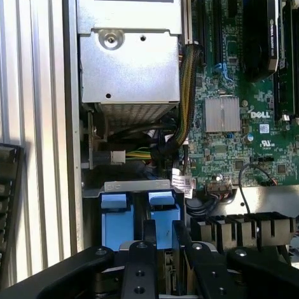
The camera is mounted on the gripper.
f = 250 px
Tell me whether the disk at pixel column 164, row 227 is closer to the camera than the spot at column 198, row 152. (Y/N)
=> Y
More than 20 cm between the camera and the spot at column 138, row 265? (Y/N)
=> N
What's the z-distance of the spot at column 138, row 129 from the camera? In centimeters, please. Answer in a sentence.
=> The spot at column 138, row 129 is at a depth of 22.6 cm.
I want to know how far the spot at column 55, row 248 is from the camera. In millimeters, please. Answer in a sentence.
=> Measured from the camera, the spot at column 55, row 248 is 321 mm away.
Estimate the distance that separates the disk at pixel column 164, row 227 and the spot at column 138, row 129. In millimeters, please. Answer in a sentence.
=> Measured in 3D, the distance from the disk at pixel column 164, row 227 to the spot at column 138, row 129 is 93 mm.
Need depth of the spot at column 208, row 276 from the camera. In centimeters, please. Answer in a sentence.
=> Along the camera's viewing axis, the spot at column 208, row 276 is 8.3 cm out.
